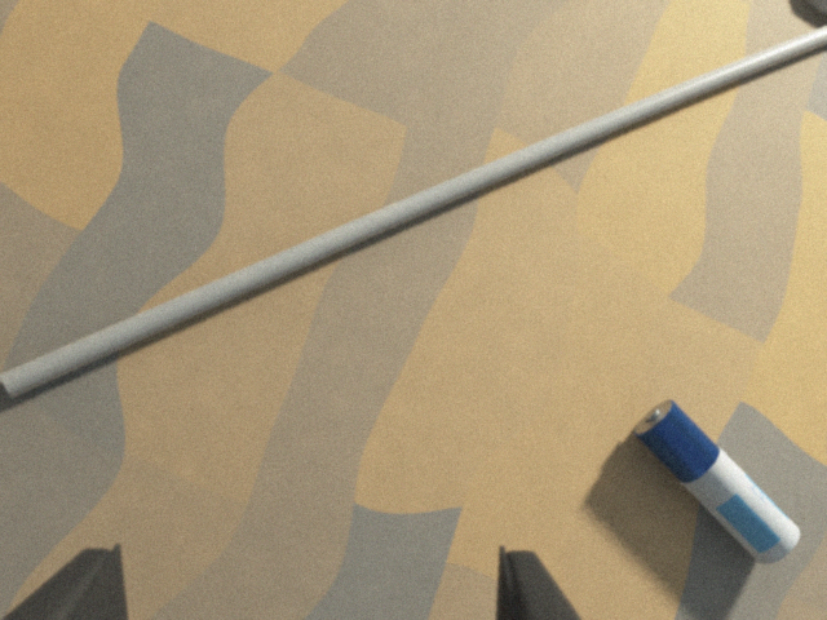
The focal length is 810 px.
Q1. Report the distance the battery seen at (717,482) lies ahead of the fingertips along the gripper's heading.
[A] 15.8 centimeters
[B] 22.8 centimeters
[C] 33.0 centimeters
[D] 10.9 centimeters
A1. [D] 10.9 centimeters

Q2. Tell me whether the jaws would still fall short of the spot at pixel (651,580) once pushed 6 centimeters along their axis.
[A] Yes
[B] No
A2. [A] Yes

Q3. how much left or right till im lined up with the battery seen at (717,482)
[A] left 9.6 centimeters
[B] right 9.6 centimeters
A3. [B] right 9.6 centimeters

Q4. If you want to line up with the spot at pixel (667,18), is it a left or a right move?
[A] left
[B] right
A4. [B] right

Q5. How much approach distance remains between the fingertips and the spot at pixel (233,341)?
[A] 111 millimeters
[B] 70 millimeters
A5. [A] 111 millimeters

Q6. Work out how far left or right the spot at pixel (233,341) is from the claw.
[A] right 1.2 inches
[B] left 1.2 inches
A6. [B] left 1.2 inches

